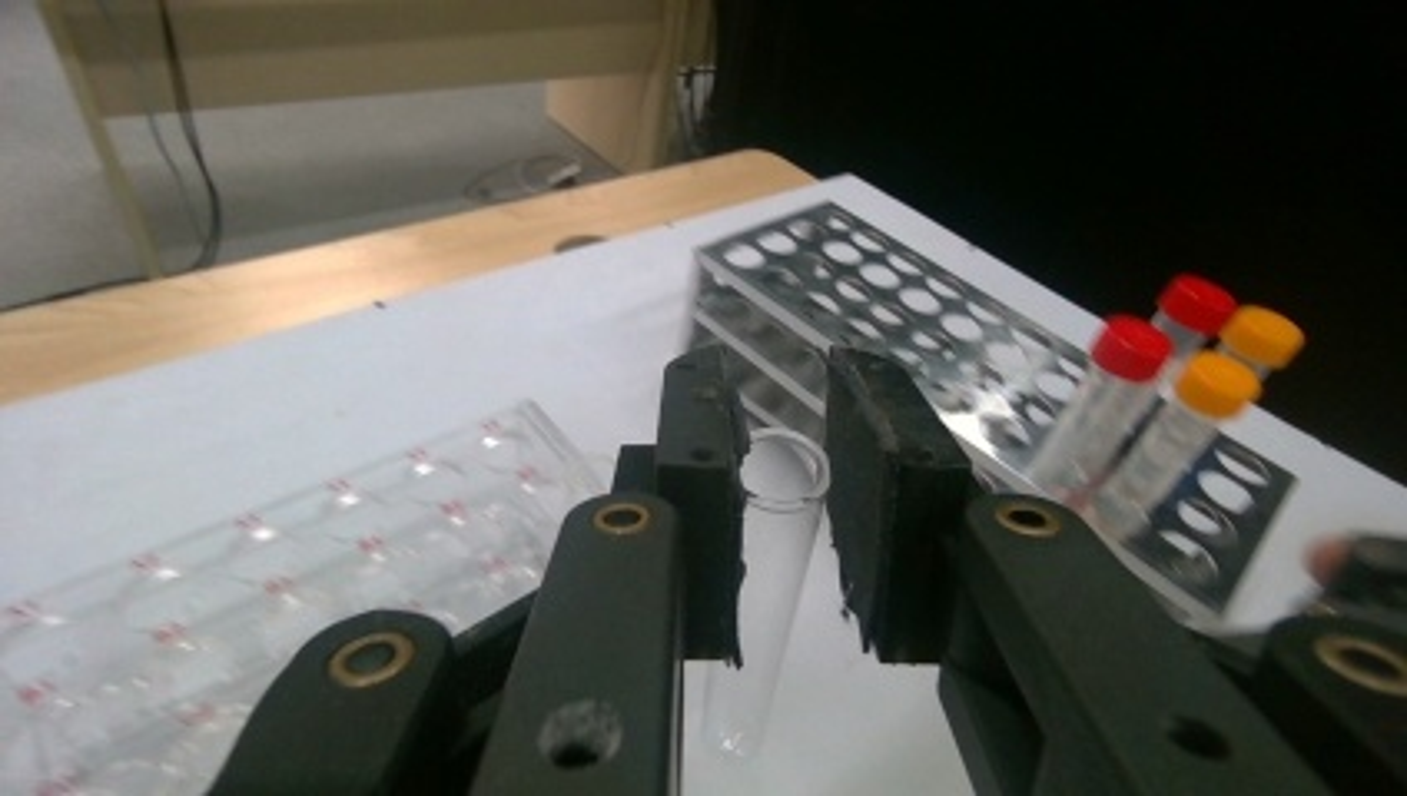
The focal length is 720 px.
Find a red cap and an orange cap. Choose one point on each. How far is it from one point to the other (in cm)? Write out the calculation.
Red cap: at (1192, 303), depth ≈ 24.6 cm
Orange cap: at (1219, 386), depth ≈ 22.1 cm
Difference across the image ≈ 3.0 cm
Depth difference = 24.6 − 22.1 = 2.5 cm
Distance = √(difference across the image² + depth difference²) = √(3.0² + 2.5²) = 3.9 cm
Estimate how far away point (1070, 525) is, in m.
0.071
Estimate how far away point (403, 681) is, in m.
0.055
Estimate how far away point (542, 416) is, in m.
0.241
